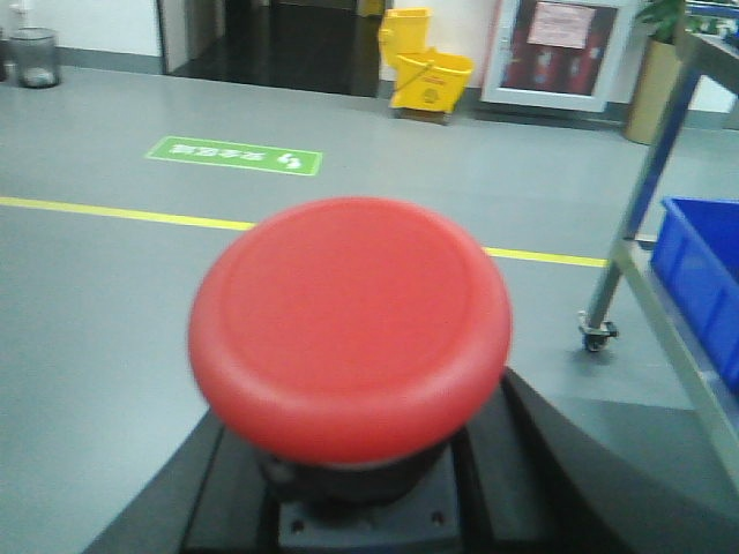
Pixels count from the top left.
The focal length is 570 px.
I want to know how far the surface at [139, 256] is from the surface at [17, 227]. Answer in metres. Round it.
0.5

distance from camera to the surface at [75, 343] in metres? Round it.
1.5

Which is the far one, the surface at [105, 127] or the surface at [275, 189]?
surface at [105, 127]

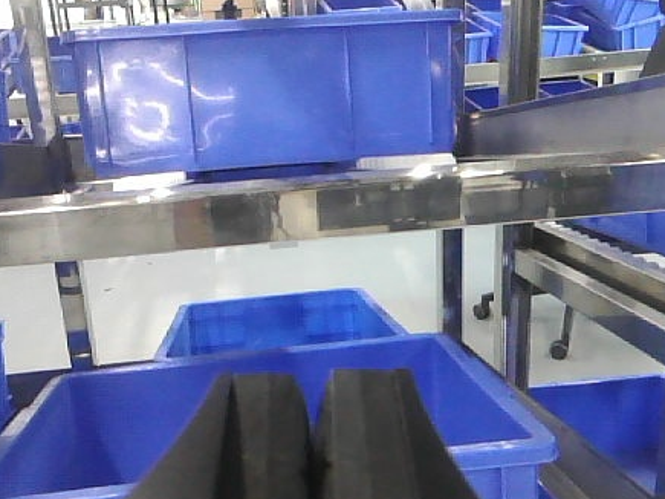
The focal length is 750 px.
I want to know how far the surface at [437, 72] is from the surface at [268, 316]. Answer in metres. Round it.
0.6

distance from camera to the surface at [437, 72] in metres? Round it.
0.9

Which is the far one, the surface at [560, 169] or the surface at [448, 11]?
surface at [448, 11]

